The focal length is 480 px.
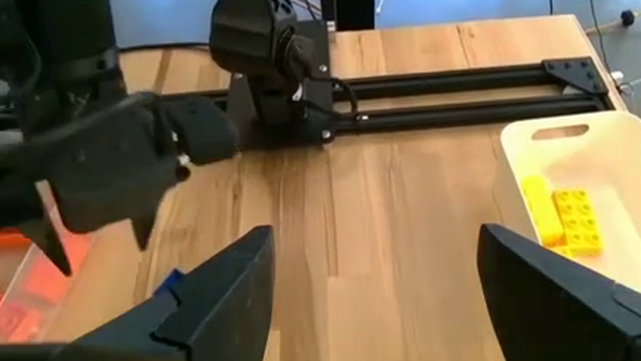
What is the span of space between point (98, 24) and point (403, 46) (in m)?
0.486

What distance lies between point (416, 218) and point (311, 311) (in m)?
0.143

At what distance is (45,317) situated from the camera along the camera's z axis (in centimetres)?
45.7

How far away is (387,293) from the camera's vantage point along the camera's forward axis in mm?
453

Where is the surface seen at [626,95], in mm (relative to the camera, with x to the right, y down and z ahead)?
(1090, -303, 1652)

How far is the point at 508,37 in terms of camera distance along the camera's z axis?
0.630m

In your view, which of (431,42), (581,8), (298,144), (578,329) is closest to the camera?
(578,329)

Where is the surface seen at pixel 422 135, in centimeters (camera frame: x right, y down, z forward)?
(11.9, -5.3, 55.5)

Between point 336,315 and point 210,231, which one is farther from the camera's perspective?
point 210,231

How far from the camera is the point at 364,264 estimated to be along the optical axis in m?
0.472

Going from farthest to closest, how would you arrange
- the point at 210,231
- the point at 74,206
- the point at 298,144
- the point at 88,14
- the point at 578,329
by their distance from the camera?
the point at 298,144, the point at 210,231, the point at 74,206, the point at 88,14, the point at 578,329

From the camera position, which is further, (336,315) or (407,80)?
(407,80)

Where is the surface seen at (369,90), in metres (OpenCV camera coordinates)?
(0.060, -0.109, 0.580)

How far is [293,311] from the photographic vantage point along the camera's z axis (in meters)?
0.451

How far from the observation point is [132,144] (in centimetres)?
24.7

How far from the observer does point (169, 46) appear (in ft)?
2.222

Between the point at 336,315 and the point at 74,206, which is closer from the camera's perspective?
the point at 74,206

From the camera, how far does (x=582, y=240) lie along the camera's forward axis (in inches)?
17.30

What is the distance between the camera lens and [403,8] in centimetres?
200.7

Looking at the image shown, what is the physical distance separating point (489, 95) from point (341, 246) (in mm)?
264

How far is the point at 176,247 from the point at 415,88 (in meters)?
0.328

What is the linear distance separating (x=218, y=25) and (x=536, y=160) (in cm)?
34.3

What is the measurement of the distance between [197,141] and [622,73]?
1.932 m
